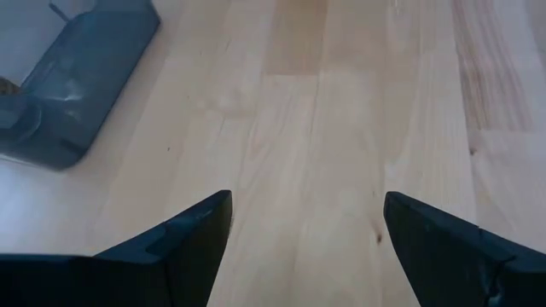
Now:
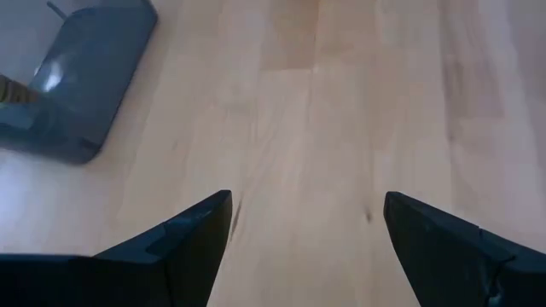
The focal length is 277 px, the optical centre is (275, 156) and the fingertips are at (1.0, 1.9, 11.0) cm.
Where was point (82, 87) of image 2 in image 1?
[75, 89]
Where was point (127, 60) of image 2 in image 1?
[124, 62]
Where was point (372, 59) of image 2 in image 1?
[382, 66]
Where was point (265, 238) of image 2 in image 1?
[262, 248]
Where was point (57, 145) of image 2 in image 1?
[41, 147]
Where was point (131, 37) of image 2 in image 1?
[131, 38]
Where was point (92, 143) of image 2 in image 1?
[78, 146]
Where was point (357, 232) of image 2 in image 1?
[362, 245]
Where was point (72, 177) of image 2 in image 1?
[53, 182]
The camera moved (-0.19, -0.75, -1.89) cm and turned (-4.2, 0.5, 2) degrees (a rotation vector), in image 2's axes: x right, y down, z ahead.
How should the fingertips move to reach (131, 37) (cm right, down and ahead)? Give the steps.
In image 1: (131, 38)
Lens distortion: small
Corrected for the turn = (131, 38) rotated by (4.2, -0.5, -2) degrees = (118, 18)
Shift in y = 18 - 37 = -19 px
Pixels from centre = 18 - 156 = -138 px
Depth = (focal length * move down - pixels from centre * move ahead) / shift = (277 * (-0.75) - (-138) * (-1.89)) / (-19) = (-207.75 - 260.82) / (-19) = -468.57 / (-19) = 24.7 cm
Right of the camera ≈ -13.0 cm
Down from the camera ≈ -10.8 cm
From the fingertips = (right, down, depth) - fingertips = (-13.0, -10.8, 24.7) - (1.0, 1.9, 11.0) = (-14.0, -12.7, 13.7) cm
Between the fingers? no
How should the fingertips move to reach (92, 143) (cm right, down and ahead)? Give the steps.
In image 1: (78, 146)
Lens distortion: small
Corrected for the turn = (78, 146) rotated by (4.2, -0.5, -2) degrees = (73, 132)
Shift in x = 73 - 92 = -19 px
Pixels from centre = 73 - 275 = -202 px
Depth = (focal length * move right - pixels from centre * move ahead) / shift = (277 * (-0.19) - (-202) * (-1.89)) / (-19) = (-52.63 - 381.78) / (-19) = -434.41 / (-19) = 22.9 cm
Right of the camera ≈ -15.3 cm
Down from the camera ≈ -1.1 cm
From the fingertips = (right, down, depth) - fingertips = (-15.3, -1.1, 22.9) - (1.0, 1.9, 11.0) = (-16.3, -3.0, 11.9) cm
Between the fingers? no
